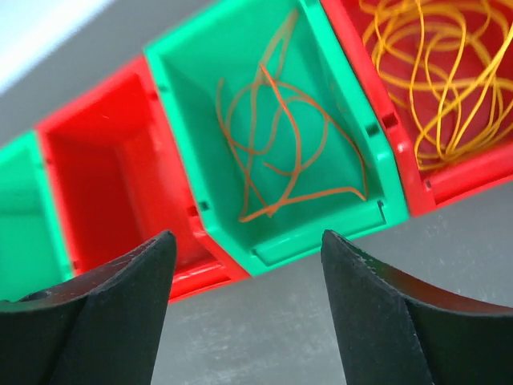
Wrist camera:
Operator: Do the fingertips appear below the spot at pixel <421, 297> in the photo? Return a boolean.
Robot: False.
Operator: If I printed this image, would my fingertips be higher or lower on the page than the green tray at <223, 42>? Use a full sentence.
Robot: In the image, the fingertips appear lower than the green tray at <223, 42>.
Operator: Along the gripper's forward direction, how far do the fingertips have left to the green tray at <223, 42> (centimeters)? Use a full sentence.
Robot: Projected onto the approach axis, the distance from the fingertips to the green tray at <223, 42> comes to 16 cm.
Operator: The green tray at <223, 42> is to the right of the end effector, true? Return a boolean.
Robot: False
